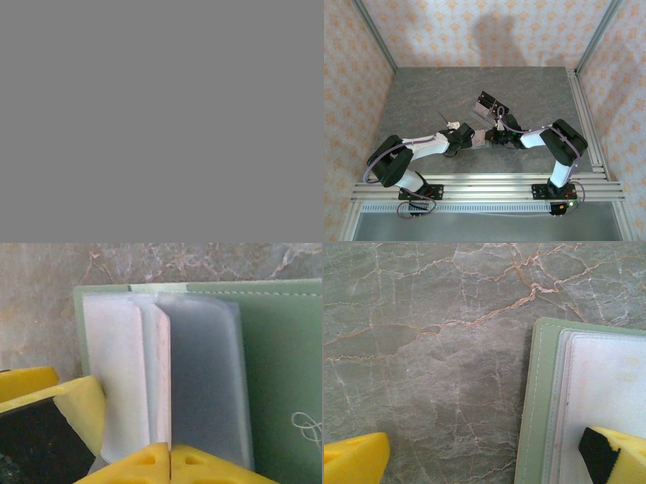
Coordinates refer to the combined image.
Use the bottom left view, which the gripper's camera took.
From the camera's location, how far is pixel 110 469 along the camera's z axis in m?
0.08

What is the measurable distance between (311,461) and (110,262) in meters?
0.14

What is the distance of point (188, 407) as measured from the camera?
0.11m

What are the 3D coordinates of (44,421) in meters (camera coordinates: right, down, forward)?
(-0.050, 0.025, 0.138)

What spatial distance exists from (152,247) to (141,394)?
0.215ft

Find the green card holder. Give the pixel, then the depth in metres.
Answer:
(289,351), 0.082 metres

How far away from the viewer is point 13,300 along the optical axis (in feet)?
1.39

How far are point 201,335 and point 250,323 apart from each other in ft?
0.05

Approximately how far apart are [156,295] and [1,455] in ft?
0.29

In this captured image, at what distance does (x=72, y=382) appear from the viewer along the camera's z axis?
161mm

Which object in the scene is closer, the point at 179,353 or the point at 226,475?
the point at 226,475

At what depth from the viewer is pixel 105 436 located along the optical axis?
0.19 metres

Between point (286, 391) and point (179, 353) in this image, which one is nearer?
point (286, 391)

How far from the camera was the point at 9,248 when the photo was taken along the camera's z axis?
408mm

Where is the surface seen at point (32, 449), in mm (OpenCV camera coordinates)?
(-53, 36, 135)

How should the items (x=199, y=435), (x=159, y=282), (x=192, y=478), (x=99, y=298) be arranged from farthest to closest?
1. (x=99, y=298)
2. (x=159, y=282)
3. (x=199, y=435)
4. (x=192, y=478)

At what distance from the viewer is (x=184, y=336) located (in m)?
0.10

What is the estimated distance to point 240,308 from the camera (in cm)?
9.2
